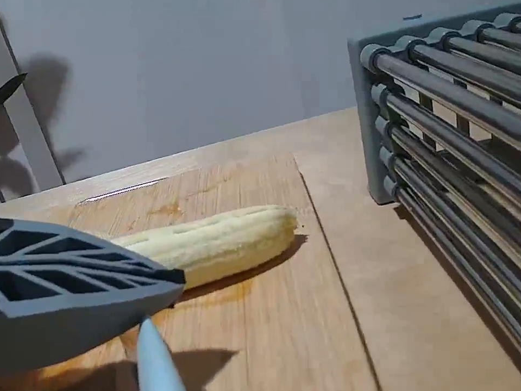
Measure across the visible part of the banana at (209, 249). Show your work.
Actual size ≈ 2.7 cm
Endpoints: (202, 218), (216, 279)
Size in the image = √((216 - 202)² + (279 - 218)²) = 63 px
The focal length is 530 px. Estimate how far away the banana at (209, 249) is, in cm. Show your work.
Distance = focal length · actual size / size in the image = 530 · 2.7 / 63 = 22.7 cm
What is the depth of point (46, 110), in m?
1.590
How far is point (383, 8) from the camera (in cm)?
123.8
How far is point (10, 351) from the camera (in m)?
0.142
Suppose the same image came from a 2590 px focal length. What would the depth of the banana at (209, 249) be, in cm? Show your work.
Distance = focal length · actual size / size in the image = 2590 · 2.7 / 63 = 111.0 cm
